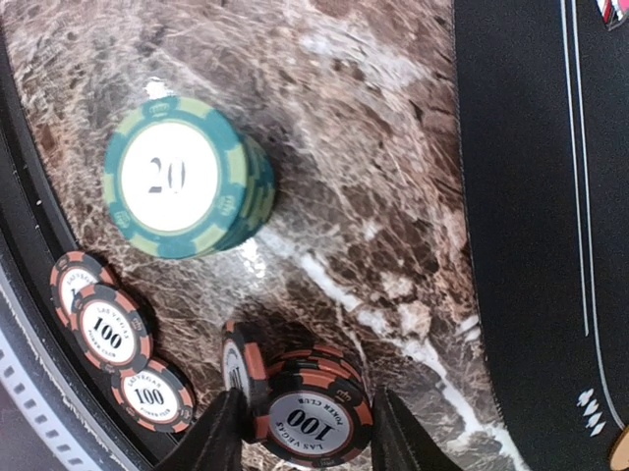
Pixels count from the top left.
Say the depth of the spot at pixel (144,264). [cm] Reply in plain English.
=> The spot at pixel (144,264) lies at roughly 11.1 centimetres from the camera.
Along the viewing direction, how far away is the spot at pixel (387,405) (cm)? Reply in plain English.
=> The distance from the camera to the spot at pixel (387,405) comes out to 7.7 centimetres.
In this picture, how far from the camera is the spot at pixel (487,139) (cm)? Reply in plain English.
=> The distance from the camera to the spot at pixel (487,139) is 9.2 centimetres.
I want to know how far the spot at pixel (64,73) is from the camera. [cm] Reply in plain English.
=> The range from the camera to the spot at pixel (64,73) is 10.2 centimetres.
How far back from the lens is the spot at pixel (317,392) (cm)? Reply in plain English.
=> From the lens, the spot at pixel (317,392) is about 8.4 centimetres away.
